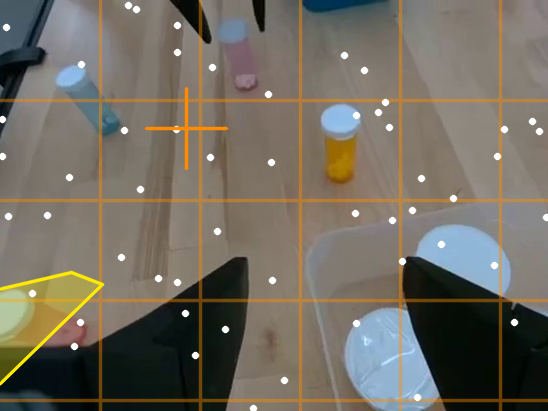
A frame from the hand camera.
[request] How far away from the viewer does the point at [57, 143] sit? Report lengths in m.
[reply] 0.361 metres.
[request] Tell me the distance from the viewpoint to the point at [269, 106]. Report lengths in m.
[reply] 0.345 metres.
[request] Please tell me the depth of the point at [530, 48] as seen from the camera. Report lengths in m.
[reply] 0.336 metres.
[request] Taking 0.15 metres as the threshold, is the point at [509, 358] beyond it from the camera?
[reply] No.
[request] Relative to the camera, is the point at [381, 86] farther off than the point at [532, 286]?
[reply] Yes.
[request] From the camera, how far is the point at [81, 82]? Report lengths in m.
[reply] 0.310 metres.
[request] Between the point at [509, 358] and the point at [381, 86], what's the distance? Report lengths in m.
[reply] 0.314 metres.
